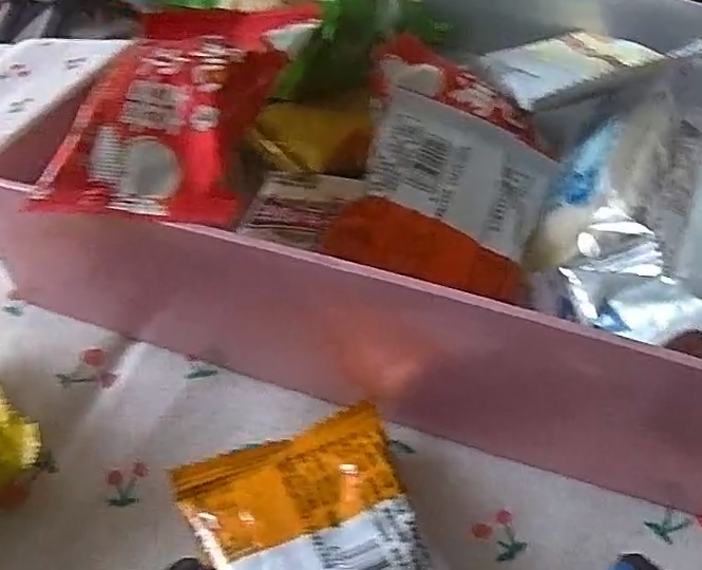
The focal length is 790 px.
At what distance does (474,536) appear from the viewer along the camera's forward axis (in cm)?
16.0

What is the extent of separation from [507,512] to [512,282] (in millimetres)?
55

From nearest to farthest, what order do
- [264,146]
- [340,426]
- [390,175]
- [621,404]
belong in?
[621,404] → [340,426] → [390,175] → [264,146]

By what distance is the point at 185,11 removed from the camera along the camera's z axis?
21.5cm

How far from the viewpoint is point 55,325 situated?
0.213 metres

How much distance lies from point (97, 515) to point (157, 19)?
0.446ft

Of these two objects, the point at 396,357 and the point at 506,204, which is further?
the point at 506,204

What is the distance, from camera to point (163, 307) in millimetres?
191

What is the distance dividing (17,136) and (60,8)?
1083 mm

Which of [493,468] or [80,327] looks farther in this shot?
[80,327]

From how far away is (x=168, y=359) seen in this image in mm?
201

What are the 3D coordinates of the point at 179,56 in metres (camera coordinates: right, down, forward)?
(-0.042, -0.056, 0.185)

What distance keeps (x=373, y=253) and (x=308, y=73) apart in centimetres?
8.1

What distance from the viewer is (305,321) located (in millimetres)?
170

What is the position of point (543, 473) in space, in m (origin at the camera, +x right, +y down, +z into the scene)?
(0.043, 0.042, 0.170)

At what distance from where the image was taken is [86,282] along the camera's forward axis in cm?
19.9

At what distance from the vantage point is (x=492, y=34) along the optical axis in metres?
0.308

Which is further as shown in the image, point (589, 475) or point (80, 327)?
point (80, 327)

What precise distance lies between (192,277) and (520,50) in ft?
0.519

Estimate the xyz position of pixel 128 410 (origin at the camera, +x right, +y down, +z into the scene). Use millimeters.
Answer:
(-56, 30, 189)

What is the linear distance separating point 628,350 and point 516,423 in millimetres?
36

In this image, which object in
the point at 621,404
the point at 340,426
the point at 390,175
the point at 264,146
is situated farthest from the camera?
the point at 264,146

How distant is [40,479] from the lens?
0.572 feet
